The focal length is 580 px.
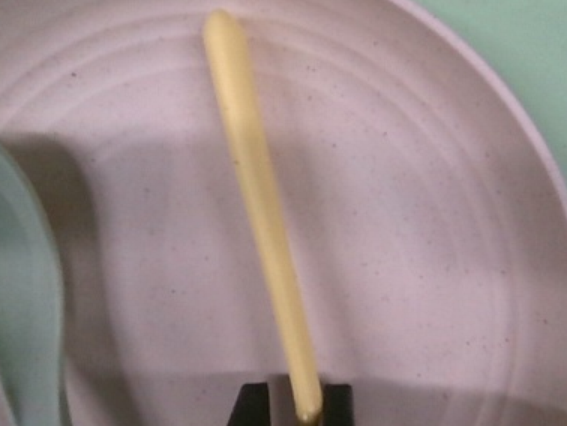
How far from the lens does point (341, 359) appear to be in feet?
0.54

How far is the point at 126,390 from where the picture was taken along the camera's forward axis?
0.17 m

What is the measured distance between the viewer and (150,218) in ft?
0.55

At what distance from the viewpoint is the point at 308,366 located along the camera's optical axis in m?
0.16

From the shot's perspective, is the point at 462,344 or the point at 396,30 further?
the point at 462,344

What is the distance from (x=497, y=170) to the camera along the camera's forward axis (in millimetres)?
148

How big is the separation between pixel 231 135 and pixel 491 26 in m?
0.08

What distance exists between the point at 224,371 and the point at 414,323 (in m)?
0.06

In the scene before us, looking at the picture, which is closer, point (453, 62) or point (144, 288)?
point (453, 62)

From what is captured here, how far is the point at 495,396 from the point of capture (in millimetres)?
161

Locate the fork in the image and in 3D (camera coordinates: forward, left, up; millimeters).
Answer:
(257, 189), at (156, 7, 6)

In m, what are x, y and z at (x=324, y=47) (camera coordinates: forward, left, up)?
(0.155, -0.011, 0.045)

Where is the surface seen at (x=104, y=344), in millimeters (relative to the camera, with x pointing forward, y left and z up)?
(172, 51, -38)

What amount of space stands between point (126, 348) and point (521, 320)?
11.2cm

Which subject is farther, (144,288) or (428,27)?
(144,288)

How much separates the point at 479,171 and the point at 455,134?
0.01 metres

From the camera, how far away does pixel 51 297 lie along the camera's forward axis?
0.15 meters

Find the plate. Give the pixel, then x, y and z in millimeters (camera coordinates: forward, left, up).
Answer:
(435, 219), at (159, -43, -2)

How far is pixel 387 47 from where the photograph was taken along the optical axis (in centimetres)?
14.7
